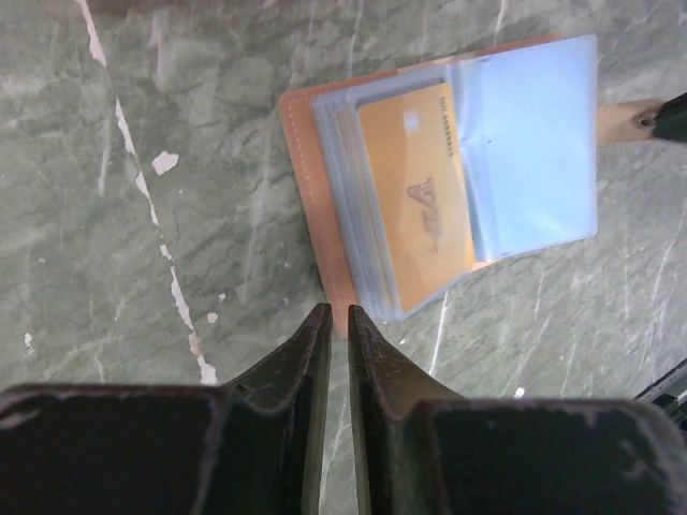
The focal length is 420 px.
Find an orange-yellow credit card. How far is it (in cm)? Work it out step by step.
Position in the image: (409, 128)
Edge pixels: (403, 95), (445, 285)
Apparent size = √((445 - 403)² + (285 - 95)²) = 195 px
Actual size ≈ 8.4 cm
Depth = focal length × actual size / apparent size = 420 × 8.4 / 195 = 18.1 cm
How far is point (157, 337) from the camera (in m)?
0.155
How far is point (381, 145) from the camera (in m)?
0.158
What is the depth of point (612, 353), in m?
0.313
